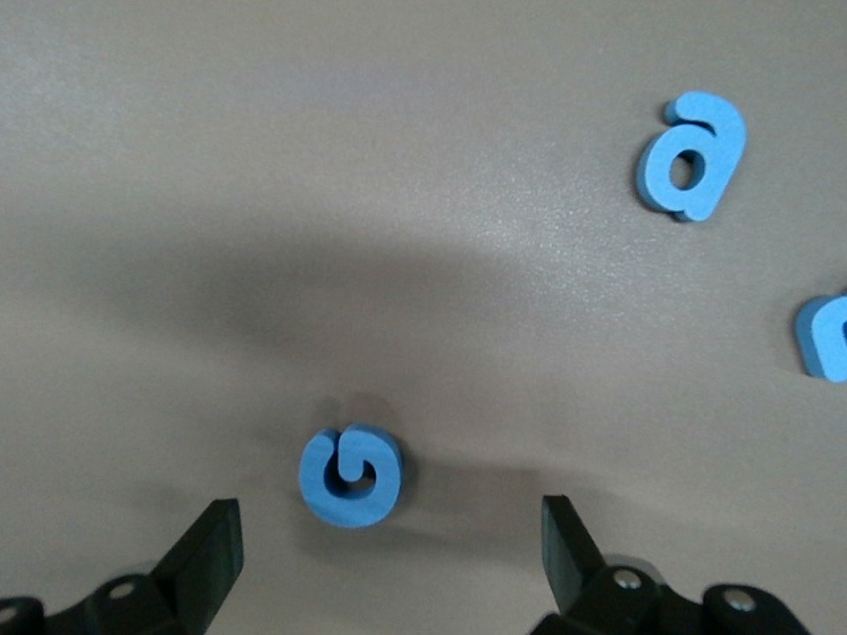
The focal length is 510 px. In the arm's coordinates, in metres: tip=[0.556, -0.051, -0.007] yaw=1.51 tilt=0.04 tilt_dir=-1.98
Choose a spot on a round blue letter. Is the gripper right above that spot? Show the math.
Round blue letter: pixel (350, 474)
Spot straight below the gripper: (392, 505)
Error right in the picture ~ -0.012 m
Error up in the picture ~ 0.013 m
Picture right, in the arm's axes = (cos(yaw), sin(yaw)) = (cos(1.51), sin(1.51)) = (0.061, 0.998)
Picture up, in the arm's axes = (-sin(yaw), cos(yaw)) = (-0.998, 0.061)
Move = error right * picture right + error up * picture up = -0.012 * (0.061, 0.998) + 0.013 * (-0.998, 0.061) = (-0.014, -0.011) m
New position = tip + move = (0.556, -0.051) + (-0.014, -0.011) = (0.542, -0.062) m
Length of the move = sqrt((-0.014)**2 + (-0.011)**2) = 0.018 m
Lined up (within 0.02 m)? 0.018 < 0.02, so yes
